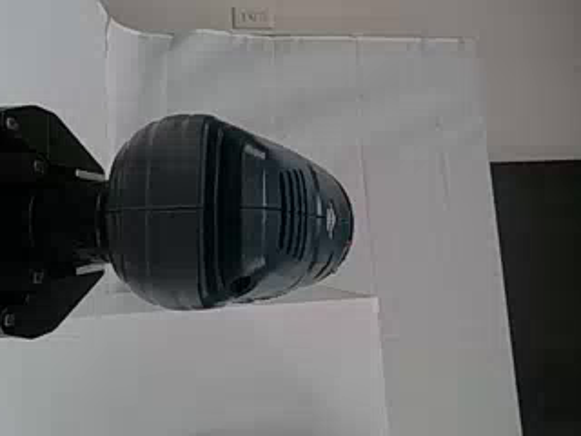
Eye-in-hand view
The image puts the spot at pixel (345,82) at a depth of 105.8 centimeters.
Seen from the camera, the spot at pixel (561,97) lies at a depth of 122.7 centimeters.
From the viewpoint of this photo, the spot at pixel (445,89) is 110.9 centimeters away.
